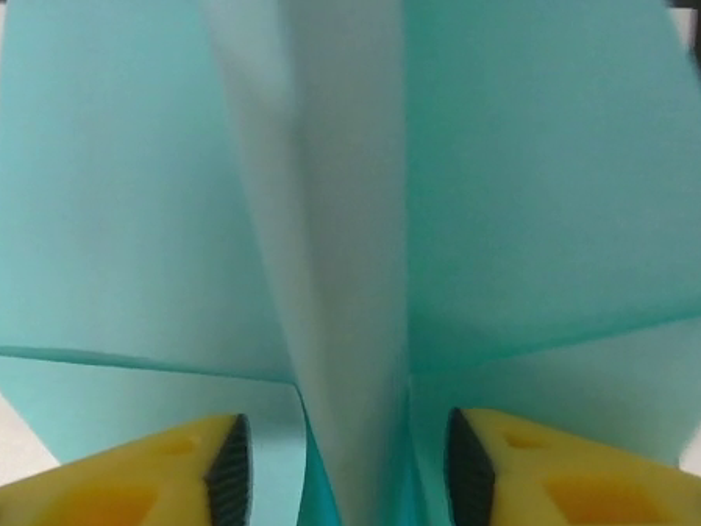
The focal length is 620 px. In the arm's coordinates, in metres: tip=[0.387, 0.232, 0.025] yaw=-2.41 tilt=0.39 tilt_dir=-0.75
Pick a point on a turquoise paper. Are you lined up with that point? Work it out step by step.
Turquoise paper: pixel (594, 283)
Going straight down, the gripper lands at: (349, 424)
Offset right in the image ≈ 0.041 m
Offset up in the image ≈ 0.021 m
Image right, in the arm's axes = (cos(yaw), sin(yaw)) = (cos(-2.41), sin(-2.41)) = (-0.744, -0.668)
Image up, in the arm's axes = (-sin(yaw), cos(yaw)) = (0.668, -0.744)
Move = offset right × image right + offset up × image up = 0.041 × (-0.744, -0.668) + 0.021 × (0.668, -0.744) = (-0.016, -0.043) m
New position = tip + move = (0.387, 0.232) + (-0.016, -0.043) = (0.371, 0.189) m
Length of the move = √((-0.016)² + (-0.043)²) = 0.046 m
Lined up (within 0.02 m)? 0.046 ≥ 0.02, so no
